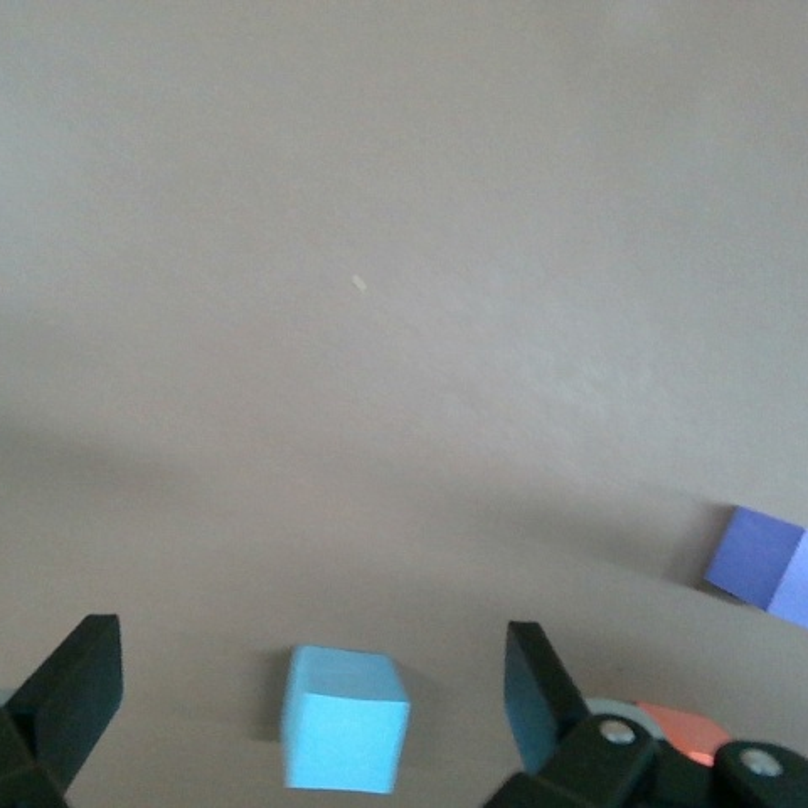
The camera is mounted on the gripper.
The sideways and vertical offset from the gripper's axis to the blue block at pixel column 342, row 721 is 3mm to the right and 127mm down.
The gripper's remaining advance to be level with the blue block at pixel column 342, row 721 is 186mm.
